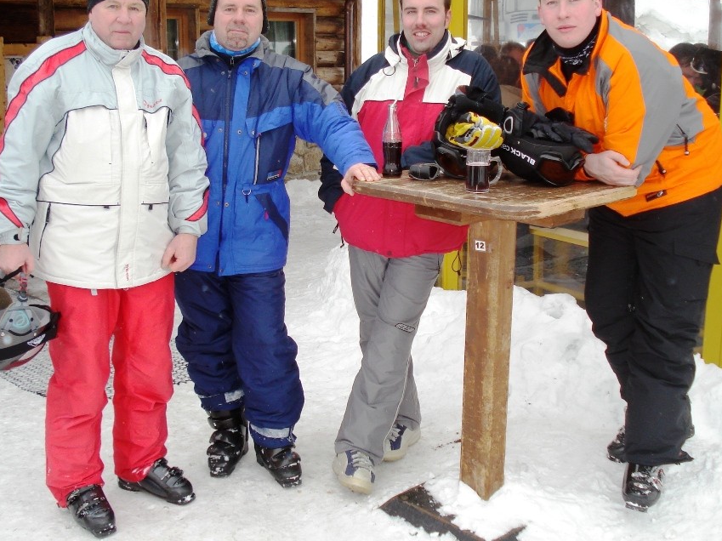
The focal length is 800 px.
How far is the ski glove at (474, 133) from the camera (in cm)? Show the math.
Edges: (449, 125), (500, 145)
Physical size ≈ 18.9 cm
Size in the image = sqrt((500 - 449)^2 + (145 - 125)^2) = 55 px
Distance from the camera = focal length * physical size / size in the image = 800 * 18.9 / 55 = 274.9 cm
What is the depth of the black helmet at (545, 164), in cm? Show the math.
Edges: (497, 150), (581, 167)
Physical size ≈ 29.3 cm
Size in the image = sqrt((581 - 497)^2 + (167 - 150)^2) = 86 px
Distance from the camera = focal length * physical size / size in the image = 800 * 29.3 / 86 = 272.6 cm
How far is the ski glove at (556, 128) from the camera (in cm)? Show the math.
Edges: (503, 120), (597, 139)
Physical size ≈ 34.1 cm
Size in the image = sqrt((597 - 503)^2 + (139 - 120)^2) = 96 px
Distance from the camera = focal length * physical size / size in the image = 800 * 34.1 / 96 = 284.2 cm
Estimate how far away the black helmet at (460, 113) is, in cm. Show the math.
Edges: (462, 92), (462, 179)
Physical size ≈ 31.5 cm
Size in the image = 179 - 92 = 87 px
Distance from the camera = focal length * physical size / size in the image = 800 * 31.5 / 87 = 289.7 cm
